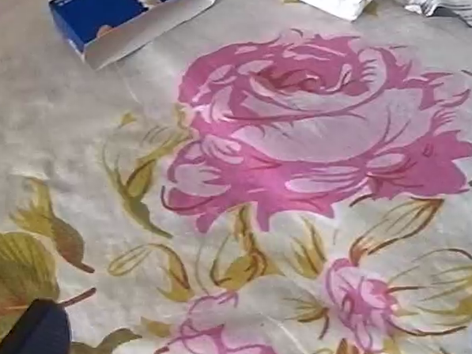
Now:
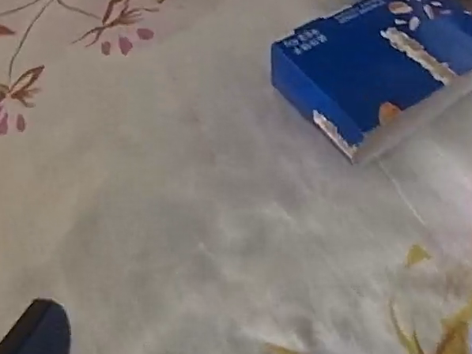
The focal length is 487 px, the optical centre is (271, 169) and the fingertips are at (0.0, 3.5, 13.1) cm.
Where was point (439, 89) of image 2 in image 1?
[144, 13]
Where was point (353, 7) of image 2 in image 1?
out of view
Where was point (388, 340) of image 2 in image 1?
[98, 171]
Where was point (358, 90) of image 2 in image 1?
[92, 22]
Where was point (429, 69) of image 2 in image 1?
[142, 1]
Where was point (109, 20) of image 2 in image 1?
out of view
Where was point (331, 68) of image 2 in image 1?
[79, 11]
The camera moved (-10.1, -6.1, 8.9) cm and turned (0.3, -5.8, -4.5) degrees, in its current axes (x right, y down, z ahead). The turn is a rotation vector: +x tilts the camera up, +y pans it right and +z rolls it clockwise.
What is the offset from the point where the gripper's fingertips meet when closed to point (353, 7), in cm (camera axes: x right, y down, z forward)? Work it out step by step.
In image 1: out of view, so can't triangulate
Estimated depth ≈ 20.0 cm
Right of the camera ≈ 3.5 cm
Down from the camera ≈ -7.0 cm
Offset = (right, down, depth) - fingertips = (3.5, -7.0, 20.0) - (0.0, 3.5, 13.1) = (3.5, -10.5, 6.9) cm
Between the fingers? no
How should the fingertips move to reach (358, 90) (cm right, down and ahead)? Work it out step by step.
In image 1: (92, 22)
Lens distortion: too large to triangulate
Estimated depth ≈ 17.4 cm
Right of the camera = (x - centre x) · depth / focal length = (358 - 271) · 17.4 / 487 = 3.1 cm
Down from the camera = (y - centre y) · depth / focal length = (90 - 169) · 17.4 / 487 = -2.8 cm
Offset = (right, down, depth) - fingertips = (3.1, -2.8, 17.4) - (0.0, 3.5, 13.1) = (3.1, -6.3, 4.3) cm
Between the fingers? no
